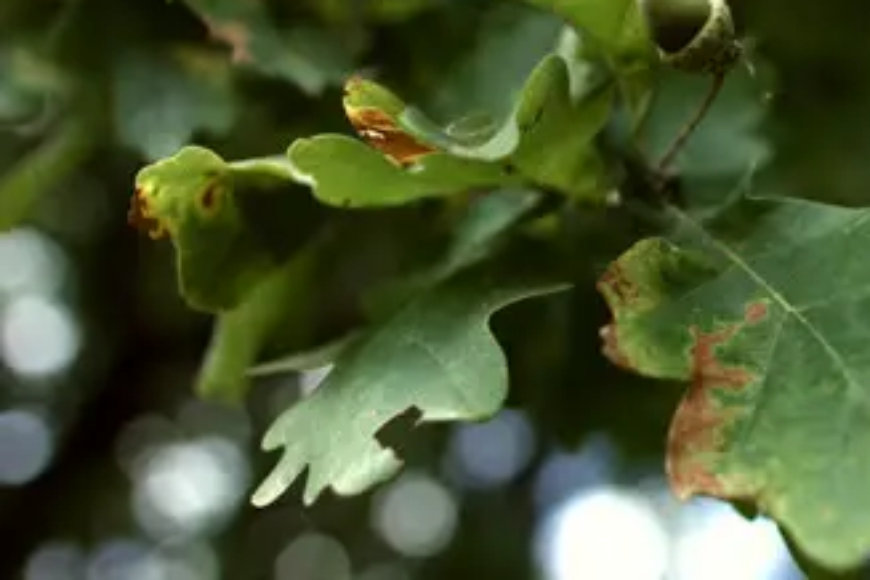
Tell me how wide the twig located at (690, 126) is. Use cm.
=> 0.2 centimetres
What is the Euclidean distance between the twig located at (690, 126) and the acorn located at (690, 25), in cm?
=> 4.1 centimetres
